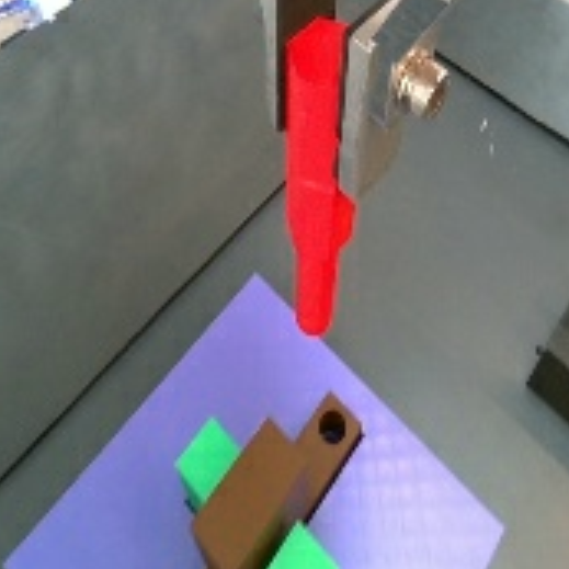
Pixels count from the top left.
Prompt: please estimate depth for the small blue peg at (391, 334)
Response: not in frame

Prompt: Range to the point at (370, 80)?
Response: roughly 11.9 cm

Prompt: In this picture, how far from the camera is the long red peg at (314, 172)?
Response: roughly 15.3 cm

